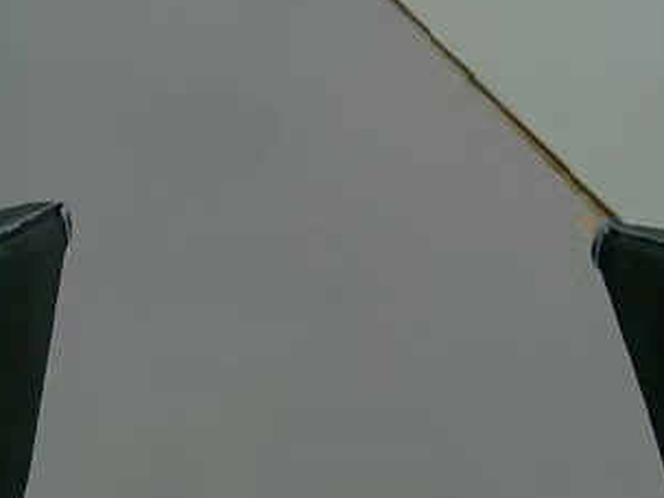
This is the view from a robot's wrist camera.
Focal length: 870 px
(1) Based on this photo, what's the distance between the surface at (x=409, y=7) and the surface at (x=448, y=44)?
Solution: approx 1.1 inches
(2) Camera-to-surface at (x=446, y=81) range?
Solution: Roughly 12.5 inches from the viewpoint.
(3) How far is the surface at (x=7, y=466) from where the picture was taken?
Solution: I'd estimate 3.1 inches.
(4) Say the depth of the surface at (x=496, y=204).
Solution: Estimated at 10.7 inches.
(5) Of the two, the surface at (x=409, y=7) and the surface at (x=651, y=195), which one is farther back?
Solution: The surface at (x=409, y=7) is further away.
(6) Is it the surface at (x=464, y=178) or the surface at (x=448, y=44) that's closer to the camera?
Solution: That would be the surface at (x=464, y=178).
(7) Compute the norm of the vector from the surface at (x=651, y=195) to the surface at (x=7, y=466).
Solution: Just about 10.1 inches.
